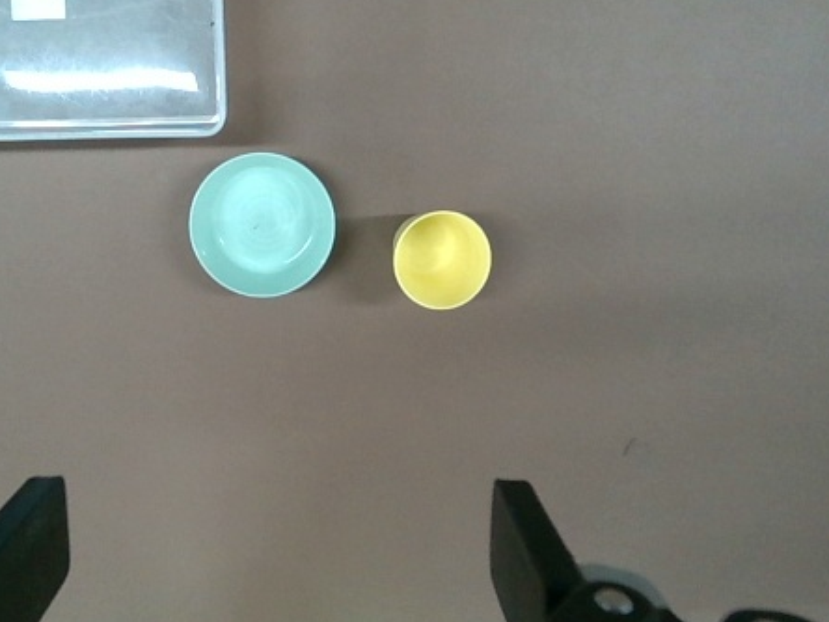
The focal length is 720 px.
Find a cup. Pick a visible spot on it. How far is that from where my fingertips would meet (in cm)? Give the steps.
Where the fingertips would meet: at (279, 522), depth ≈ 16.4 cm
Cup: at (440, 259), depth ≈ 62.2 cm
Ahead = object depth − fingertip depth = 62.2 − 16.4 = 45.8 cm
Right of the fingertips ≈ 11.0 cm
Down from the fingertips ≈ -5.4 cm
Total distance = √(ahead² + right² + down²) = √(45.8² + 11.0² + (-5.4)²) = 47.4 cm
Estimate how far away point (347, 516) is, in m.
0.682
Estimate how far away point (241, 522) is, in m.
0.680
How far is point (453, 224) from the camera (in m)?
0.605
